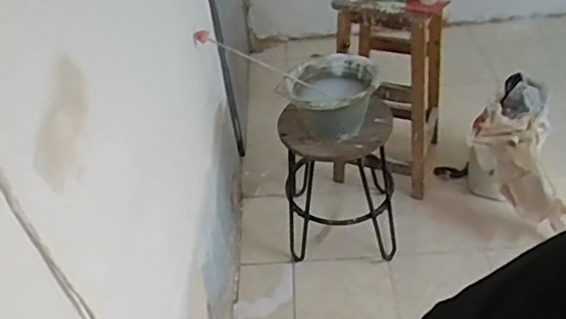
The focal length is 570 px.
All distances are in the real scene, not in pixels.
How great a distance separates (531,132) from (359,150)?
551 mm

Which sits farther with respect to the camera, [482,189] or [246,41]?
[246,41]

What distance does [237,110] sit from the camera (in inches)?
76.39

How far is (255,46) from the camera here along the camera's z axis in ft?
8.201

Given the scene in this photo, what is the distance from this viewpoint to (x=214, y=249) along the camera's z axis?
1.467 metres

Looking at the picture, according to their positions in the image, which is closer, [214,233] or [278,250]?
[214,233]

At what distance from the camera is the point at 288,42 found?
247.1cm

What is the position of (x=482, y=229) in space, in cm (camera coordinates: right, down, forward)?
(60.4, 21.1, 172.7)

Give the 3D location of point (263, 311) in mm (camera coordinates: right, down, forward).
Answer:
(-56, 427, 1610)

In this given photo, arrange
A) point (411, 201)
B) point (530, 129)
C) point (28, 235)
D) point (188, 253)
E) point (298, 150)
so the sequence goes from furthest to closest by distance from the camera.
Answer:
point (411, 201) > point (530, 129) > point (298, 150) > point (188, 253) > point (28, 235)

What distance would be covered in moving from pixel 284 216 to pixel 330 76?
0.521 m

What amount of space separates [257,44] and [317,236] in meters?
1.020

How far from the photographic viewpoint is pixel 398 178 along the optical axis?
1784mm

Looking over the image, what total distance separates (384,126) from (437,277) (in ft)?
1.428

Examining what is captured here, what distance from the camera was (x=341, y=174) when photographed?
180.7cm

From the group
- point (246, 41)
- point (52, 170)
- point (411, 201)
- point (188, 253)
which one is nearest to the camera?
point (52, 170)

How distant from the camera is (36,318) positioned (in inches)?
22.90

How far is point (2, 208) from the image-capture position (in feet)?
1.731

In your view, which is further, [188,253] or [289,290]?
[289,290]

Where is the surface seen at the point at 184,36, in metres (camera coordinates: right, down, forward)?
(-0.232, -0.289, 1.341)

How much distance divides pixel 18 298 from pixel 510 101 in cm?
150.0

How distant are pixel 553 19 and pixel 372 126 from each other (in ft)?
5.030

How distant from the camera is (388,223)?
5.314 feet
